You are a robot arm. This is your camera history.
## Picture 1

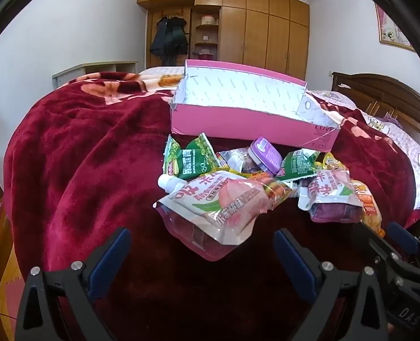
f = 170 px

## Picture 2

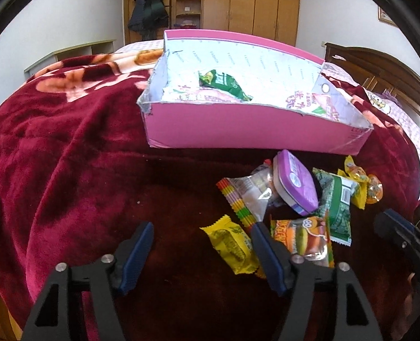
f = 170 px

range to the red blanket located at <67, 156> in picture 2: 119 mm
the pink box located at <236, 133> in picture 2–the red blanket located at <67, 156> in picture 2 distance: 156 mm
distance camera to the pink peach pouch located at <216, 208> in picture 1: 107 mm
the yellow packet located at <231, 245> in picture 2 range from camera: 106 mm
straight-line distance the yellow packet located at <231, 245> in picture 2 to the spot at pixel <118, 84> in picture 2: 261 mm
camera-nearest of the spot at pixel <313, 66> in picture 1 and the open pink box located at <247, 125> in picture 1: the open pink box located at <247, 125> in picture 1
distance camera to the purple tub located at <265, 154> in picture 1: 196 mm
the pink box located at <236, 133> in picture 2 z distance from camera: 144 mm
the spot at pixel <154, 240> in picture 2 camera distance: 109 mm
